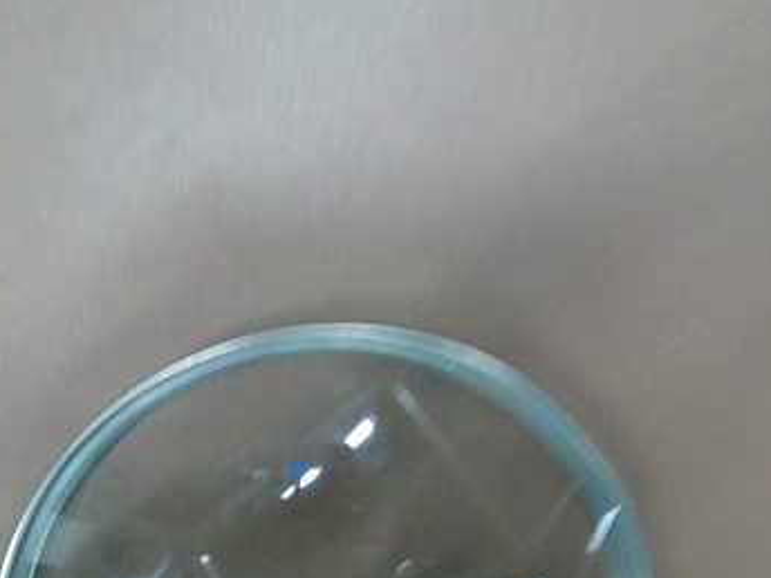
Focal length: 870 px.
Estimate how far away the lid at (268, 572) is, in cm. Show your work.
Physical span ~ 16.6 cm
Opposite edges: (3, 572), (648, 572)
Span in the image = 648 - 3 = 645 px
Distance = focal length * physical span / span in the image = 870 * 16.6 / 645 = 22.4 cm
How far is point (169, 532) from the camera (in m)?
0.220
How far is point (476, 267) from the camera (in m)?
0.223
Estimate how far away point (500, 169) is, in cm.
22.2
